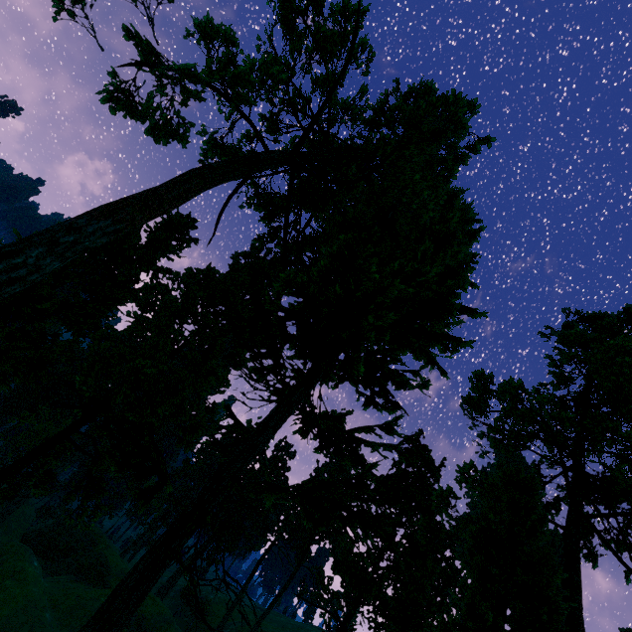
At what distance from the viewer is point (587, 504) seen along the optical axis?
19.1 metres

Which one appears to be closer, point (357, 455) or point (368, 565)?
point (368, 565)

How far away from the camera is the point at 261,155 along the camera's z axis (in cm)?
1855

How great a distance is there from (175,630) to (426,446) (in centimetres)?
4414

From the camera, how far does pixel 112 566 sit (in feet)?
161

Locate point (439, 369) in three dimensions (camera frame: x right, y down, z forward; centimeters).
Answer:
(1162, 503, 2976)

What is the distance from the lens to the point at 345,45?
78.9 ft

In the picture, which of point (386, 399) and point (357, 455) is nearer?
point (357, 455)

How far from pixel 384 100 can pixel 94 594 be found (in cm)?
6981

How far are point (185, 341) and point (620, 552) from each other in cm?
2823

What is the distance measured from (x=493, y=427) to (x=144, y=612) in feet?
166

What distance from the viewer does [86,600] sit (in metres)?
39.7

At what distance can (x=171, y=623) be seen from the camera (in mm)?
41757

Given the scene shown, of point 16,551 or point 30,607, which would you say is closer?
point 30,607

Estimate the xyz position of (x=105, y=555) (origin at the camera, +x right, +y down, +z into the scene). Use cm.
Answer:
(-3344, 3828, 5057)

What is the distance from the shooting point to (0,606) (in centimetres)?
3101

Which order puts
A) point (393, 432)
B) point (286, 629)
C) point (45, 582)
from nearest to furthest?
point (393, 432) < point (45, 582) < point (286, 629)

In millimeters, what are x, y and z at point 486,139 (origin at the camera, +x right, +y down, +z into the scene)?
(13595, -14020, 25360)

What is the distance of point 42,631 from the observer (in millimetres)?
31657

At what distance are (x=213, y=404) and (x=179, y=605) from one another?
217ft

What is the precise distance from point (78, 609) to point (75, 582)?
21.6ft

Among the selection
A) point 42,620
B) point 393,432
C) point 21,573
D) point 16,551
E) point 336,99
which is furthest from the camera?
point 16,551

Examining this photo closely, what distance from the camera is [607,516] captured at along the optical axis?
49.8ft
